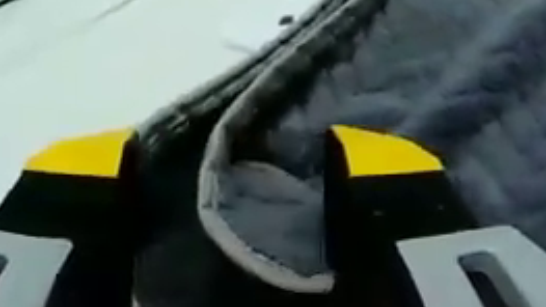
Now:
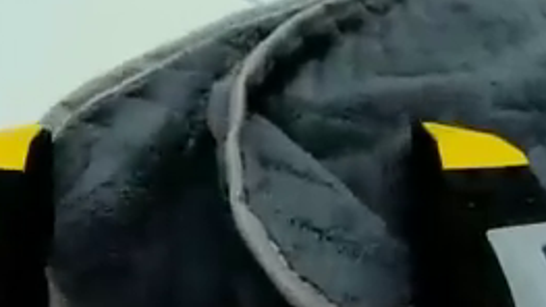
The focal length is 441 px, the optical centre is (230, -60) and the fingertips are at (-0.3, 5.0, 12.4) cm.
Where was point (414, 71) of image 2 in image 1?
[383, 83]
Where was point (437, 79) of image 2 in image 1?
[400, 78]
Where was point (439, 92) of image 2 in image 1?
[404, 88]
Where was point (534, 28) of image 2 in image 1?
[483, 16]
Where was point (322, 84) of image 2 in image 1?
[308, 113]
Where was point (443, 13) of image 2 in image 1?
[403, 24]
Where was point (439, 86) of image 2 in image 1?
[403, 83]
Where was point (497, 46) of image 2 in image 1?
[452, 43]
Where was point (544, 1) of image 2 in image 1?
out of view
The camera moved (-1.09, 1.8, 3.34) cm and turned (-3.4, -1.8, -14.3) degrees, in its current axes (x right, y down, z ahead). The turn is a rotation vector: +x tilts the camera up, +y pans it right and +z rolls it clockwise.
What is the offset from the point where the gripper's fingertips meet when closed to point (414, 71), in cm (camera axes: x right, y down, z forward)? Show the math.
Match in image 1: (383, 83)
Lens distortion: too large to triangulate
Depth by eye: about 14.7 cm
Right of the camera: about 6.8 cm
Down from the camera: about 4.8 cm
From the fingertips = (right, down, depth) - fingertips = (6.8, 4.8, 14.7) - (-0.3, 5.0, 12.4) = (7.1, -0.2, 2.3) cm
Would the fingertips close on that exact spot? no
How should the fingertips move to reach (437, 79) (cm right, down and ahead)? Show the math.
Match in image 1: (400, 78)
Lens distortion: too large to triangulate
Depth by eye: about 13.8 cm
Right of the camera: about 7.3 cm
Down from the camera: about 4.9 cm
From the fingertips = (right, down, depth) - fingertips = (7.3, 4.9, 13.8) - (-0.3, 5.0, 12.4) = (7.6, -0.1, 1.4) cm
Would the fingertips close on that exact spot? no
